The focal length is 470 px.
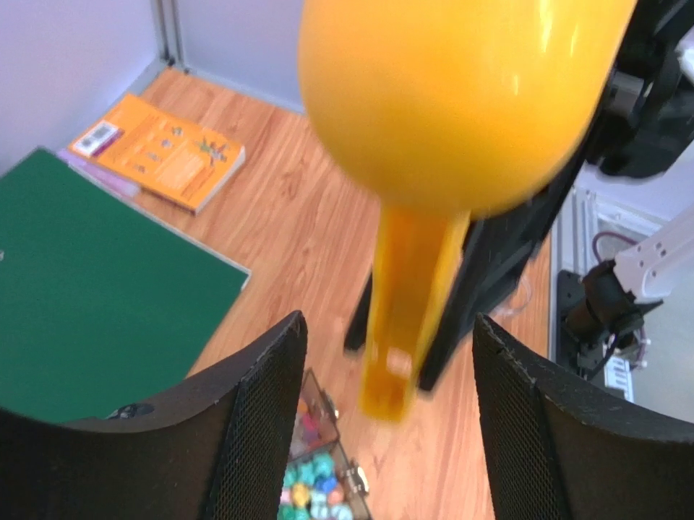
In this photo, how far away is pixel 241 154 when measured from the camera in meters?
0.715

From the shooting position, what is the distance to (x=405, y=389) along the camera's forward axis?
0.170 meters

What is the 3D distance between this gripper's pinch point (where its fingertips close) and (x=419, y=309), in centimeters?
1.2

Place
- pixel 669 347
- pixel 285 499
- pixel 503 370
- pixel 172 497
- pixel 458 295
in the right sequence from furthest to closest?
pixel 669 347
pixel 285 499
pixel 458 295
pixel 503 370
pixel 172 497

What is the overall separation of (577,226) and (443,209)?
790mm

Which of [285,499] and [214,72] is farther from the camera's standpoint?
[214,72]

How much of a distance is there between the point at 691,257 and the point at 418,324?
470 mm

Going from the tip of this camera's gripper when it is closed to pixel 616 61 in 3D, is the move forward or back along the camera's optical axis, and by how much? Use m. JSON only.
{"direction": "forward", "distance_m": 0.066}

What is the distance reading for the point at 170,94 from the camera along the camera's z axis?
785 mm

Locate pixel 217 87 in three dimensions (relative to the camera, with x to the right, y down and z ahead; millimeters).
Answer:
(-216, -291, 814)

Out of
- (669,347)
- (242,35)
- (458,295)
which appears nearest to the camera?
(458,295)

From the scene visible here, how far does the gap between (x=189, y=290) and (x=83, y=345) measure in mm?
123

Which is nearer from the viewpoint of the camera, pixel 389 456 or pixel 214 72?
pixel 389 456

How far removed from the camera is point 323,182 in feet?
2.438

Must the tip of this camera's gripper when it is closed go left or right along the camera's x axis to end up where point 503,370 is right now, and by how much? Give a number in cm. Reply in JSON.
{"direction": "right", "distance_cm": 2.3}

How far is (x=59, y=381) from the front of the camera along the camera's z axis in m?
0.492

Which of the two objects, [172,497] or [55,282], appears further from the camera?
[55,282]

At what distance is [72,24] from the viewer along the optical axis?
0.635 meters

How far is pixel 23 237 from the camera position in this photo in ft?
1.754

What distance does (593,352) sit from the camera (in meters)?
0.639

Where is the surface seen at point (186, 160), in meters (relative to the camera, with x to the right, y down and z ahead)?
(-0.226, -0.142, 0.694)

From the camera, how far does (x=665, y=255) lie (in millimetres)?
487

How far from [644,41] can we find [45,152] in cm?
61.7

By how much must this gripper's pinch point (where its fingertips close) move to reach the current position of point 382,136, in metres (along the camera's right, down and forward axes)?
(-0.006, -0.045, -0.055)

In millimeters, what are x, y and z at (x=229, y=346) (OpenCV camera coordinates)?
(-138, 103, 572)

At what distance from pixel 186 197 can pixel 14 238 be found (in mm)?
200

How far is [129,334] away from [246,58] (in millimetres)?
534
